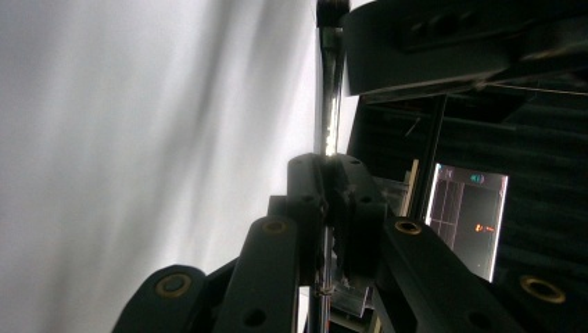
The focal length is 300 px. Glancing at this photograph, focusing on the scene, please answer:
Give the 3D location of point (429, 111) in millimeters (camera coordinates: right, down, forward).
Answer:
(685, -275, 1517)

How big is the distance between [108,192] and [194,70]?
6.3 centimetres

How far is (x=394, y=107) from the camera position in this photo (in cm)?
160.1

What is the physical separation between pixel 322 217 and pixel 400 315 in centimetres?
3.0

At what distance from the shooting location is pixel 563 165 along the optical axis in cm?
188.2

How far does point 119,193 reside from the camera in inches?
4.51

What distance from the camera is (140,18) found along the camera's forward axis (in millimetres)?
106

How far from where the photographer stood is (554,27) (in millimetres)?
54

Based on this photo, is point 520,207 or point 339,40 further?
point 520,207

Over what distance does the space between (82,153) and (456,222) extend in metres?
1.780

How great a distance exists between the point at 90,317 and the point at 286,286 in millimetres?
104

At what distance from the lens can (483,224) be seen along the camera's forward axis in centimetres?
154.8

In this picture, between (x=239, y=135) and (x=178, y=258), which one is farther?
(x=239, y=135)

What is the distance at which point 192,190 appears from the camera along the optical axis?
0.153m

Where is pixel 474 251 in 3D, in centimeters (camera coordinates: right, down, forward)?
(92.4, 43.7, 152.5)

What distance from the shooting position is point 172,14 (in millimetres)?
118

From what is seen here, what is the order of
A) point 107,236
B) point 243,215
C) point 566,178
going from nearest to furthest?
point 107,236 → point 243,215 → point 566,178

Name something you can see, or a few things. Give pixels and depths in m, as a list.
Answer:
- lit screen (465, 219): 1.576 m
- thin dark rod (327, 104): 0.089 m
